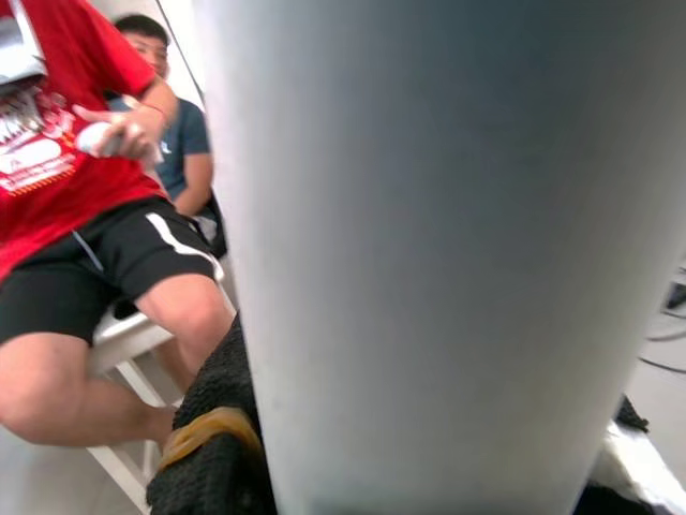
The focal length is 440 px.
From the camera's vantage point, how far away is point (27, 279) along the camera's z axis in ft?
2.606

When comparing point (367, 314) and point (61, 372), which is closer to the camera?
point (367, 314)

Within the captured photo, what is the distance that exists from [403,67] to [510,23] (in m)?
0.011

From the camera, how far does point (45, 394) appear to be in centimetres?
66.1

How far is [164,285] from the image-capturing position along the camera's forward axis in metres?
0.779

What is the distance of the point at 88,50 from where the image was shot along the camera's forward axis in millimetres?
854

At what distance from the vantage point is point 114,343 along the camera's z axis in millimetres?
804

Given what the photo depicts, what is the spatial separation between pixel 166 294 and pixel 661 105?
81.1cm

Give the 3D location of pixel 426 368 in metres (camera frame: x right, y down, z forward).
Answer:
(0.009, 0.013, 0.050)

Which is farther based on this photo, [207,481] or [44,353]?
[44,353]

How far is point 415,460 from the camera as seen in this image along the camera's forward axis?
2.11 inches

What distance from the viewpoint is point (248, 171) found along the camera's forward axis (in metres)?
0.050

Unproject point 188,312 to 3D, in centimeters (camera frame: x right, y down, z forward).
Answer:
(-27.3, 10.6, 75.4)

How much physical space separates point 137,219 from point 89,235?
0.312ft

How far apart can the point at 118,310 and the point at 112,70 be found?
490mm

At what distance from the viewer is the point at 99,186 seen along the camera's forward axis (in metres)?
0.887

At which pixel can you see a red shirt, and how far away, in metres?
(64, 140), 0.840 metres
